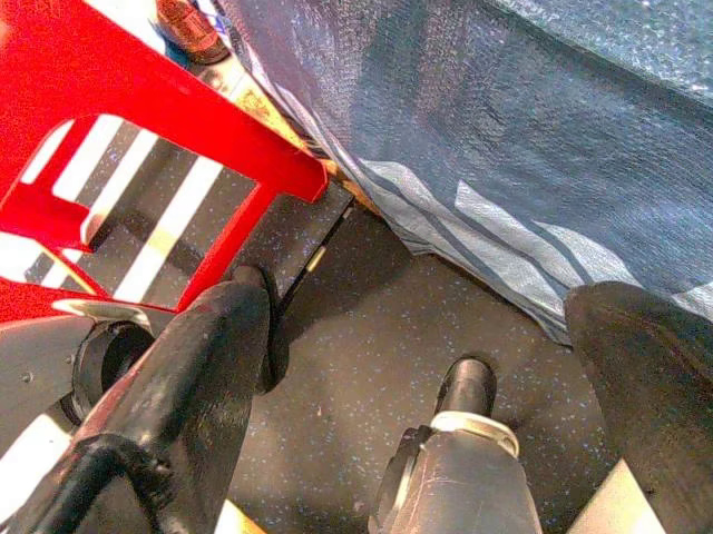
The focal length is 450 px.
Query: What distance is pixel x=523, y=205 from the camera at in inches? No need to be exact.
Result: Looking through the camera, pixel x=523, y=205 is about 10 in away.
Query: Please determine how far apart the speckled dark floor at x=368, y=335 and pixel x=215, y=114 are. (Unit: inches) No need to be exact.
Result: The real-world distance between the speckled dark floor at x=368, y=335 and pixel x=215, y=114 is approximately 14 in.
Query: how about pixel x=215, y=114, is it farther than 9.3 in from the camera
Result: yes
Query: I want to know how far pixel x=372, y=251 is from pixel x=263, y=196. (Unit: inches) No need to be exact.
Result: Pixel x=372, y=251 and pixel x=263, y=196 sit about 7 in from each other.
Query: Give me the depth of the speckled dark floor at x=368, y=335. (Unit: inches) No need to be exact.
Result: The estimated depth of the speckled dark floor at x=368, y=335 from the camera is 25 in.
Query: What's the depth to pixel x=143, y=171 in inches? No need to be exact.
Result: Seen from the camera, pixel x=143, y=171 lies at a depth of 29 in.
